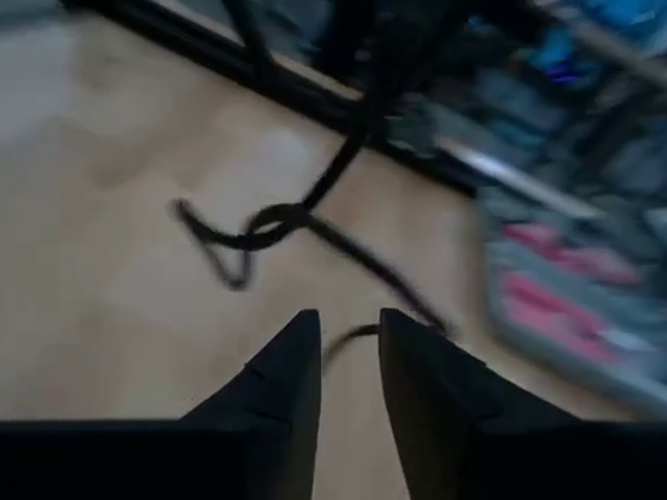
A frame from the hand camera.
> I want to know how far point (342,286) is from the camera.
341 mm
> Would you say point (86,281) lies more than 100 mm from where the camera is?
Yes
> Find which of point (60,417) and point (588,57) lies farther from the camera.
Point (588,57)
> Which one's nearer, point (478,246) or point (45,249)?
Point (45,249)
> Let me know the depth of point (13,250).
241 mm
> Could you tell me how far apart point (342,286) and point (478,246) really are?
206 mm
